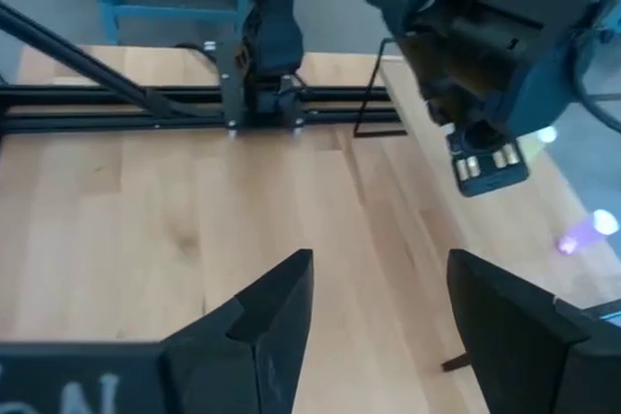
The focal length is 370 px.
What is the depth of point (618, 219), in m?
2.027
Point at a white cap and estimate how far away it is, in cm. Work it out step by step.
Location: (606, 223)
Edge pixels: (594, 211), (614, 232)
Size in the image = sqrt((614 - 594)^2 + (232 - 211)^2) = 29 px
Real size ≈ 2.9 cm
Distance = focal length * real size / size in the image = 370 * 2.9 / 29 = 37.0 cm
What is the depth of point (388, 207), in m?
0.582
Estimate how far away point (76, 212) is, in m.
0.462
